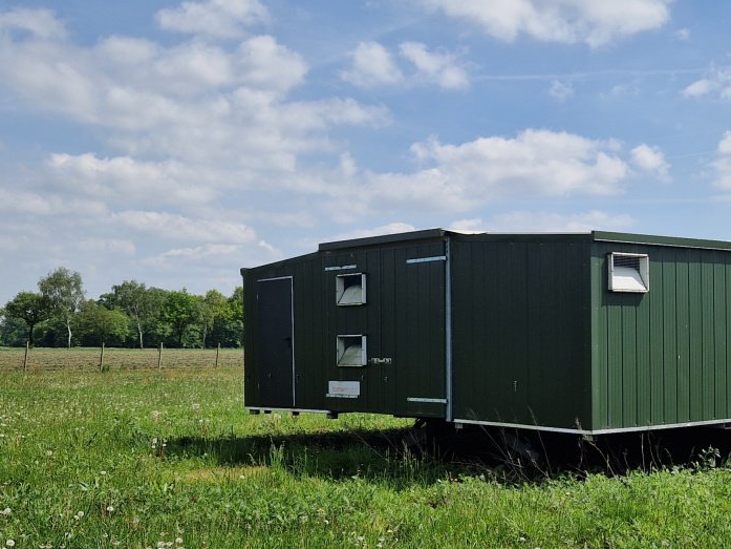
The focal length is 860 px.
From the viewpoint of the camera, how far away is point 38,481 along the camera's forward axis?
10261 millimetres

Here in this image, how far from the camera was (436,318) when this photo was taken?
39.8 ft

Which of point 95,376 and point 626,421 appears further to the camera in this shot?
point 95,376

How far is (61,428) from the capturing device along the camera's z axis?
49.3 ft

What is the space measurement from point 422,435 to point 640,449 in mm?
3563

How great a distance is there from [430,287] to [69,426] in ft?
23.4

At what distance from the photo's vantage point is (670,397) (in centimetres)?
1110

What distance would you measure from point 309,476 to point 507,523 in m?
3.99

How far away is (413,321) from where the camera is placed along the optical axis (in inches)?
491

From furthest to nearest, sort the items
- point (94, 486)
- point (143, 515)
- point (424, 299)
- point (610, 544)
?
point (424, 299) → point (94, 486) → point (143, 515) → point (610, 544)

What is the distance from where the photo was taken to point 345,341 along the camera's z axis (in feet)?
44.5

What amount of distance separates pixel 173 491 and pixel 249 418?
864cm

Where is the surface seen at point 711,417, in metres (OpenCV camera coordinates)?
(4.90, 2.02, 11.51)

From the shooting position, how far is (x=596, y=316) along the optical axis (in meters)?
10.4

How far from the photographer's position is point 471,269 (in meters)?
11.8

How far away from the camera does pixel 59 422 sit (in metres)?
16.2

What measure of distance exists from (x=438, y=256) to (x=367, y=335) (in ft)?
6.14

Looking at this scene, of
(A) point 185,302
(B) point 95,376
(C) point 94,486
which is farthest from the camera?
(A) point 185,302

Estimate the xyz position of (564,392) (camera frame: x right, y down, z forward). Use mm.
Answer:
(2549, 1502, 10612)

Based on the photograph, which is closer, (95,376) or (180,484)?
(180,484)

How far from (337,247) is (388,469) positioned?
3.97 meters

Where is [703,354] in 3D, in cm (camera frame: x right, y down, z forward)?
(475, 112, 1151)
